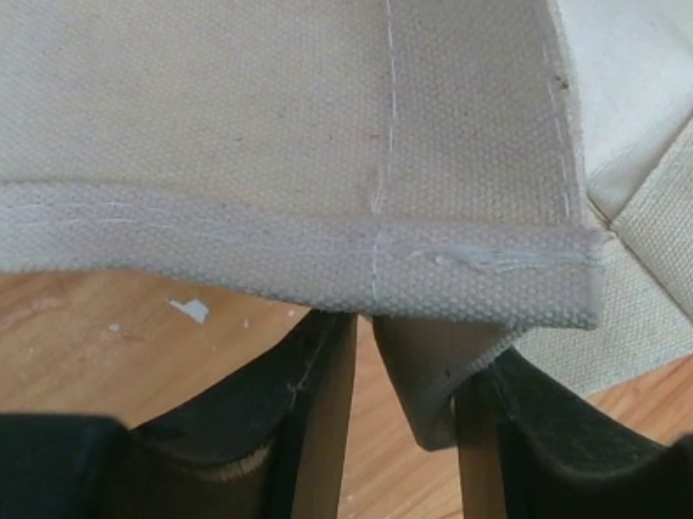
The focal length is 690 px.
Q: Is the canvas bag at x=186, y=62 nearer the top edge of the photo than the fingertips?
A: Yes.
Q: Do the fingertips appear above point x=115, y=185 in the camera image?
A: No.
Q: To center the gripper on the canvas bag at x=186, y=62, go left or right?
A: left
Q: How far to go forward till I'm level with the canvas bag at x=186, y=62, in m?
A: Roughly 0.007 m.
